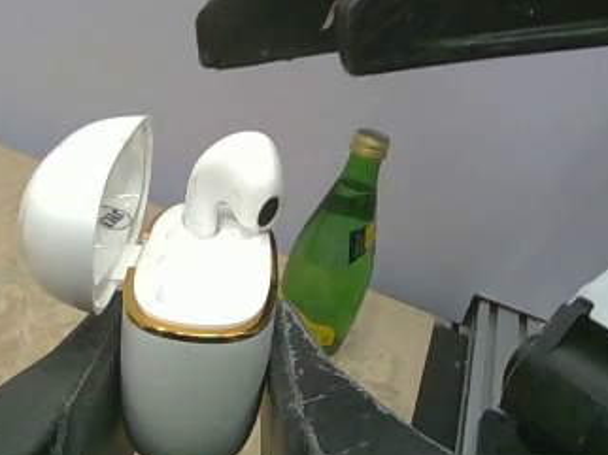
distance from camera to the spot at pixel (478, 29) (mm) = 136
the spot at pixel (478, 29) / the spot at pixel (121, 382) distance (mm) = 88
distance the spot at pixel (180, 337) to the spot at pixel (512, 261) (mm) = 681
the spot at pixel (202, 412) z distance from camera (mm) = 103
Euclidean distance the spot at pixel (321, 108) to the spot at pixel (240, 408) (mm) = 647
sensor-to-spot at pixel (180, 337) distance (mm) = 97
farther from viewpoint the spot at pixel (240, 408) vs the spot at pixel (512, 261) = spot at pixel (512, 261)
